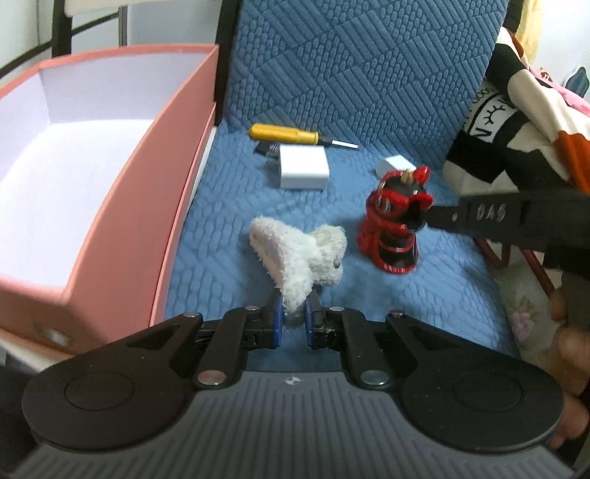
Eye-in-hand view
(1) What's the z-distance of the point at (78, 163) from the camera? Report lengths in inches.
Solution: 10.4 in
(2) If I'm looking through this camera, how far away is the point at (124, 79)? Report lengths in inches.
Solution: 11.3 in
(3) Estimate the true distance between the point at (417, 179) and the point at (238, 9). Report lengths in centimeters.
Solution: 29.4 cm
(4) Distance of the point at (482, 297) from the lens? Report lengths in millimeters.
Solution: 262 mm
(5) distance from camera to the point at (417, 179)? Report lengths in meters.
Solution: 0.226 m
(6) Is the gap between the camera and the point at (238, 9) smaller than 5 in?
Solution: No
